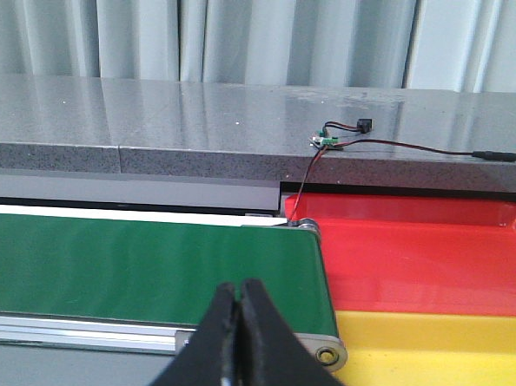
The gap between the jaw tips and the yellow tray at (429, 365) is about 30.2 cm.
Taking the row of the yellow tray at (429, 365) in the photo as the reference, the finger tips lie above it.
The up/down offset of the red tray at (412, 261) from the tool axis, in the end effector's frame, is 17.4 cm down.
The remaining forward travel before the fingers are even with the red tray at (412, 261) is 34.8 cm.
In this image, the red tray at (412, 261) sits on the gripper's right.
